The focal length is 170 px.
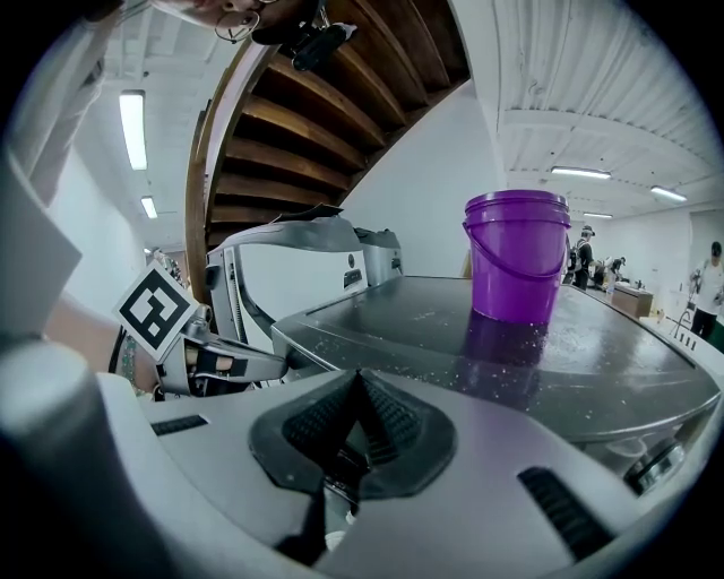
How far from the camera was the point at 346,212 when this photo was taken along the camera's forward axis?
1739 millimetres

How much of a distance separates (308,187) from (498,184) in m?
1.65

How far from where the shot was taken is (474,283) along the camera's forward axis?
254 mm

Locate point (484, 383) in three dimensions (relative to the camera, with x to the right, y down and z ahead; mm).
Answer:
(91, 74, 103)

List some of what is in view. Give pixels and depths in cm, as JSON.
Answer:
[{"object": "purple bucket", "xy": [518, 256], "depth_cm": 16.8}]

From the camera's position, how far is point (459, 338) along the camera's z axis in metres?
0.17

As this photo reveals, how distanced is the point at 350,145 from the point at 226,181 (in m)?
1.05

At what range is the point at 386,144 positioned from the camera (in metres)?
1.31

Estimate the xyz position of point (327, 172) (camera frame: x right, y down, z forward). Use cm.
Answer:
(-33.7, -103.9, 136.3)

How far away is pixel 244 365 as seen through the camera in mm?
151

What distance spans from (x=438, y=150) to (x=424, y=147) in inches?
4.85

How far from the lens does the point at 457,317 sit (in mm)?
234

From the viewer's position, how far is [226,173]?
0.86 m

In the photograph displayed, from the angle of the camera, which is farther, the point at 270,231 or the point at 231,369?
the point at 270,231

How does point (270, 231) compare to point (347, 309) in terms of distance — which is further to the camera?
point (270, 231)

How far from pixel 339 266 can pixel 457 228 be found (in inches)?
46.15

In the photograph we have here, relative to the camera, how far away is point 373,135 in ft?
3.76

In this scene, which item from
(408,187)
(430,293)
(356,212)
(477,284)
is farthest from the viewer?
(356,212)
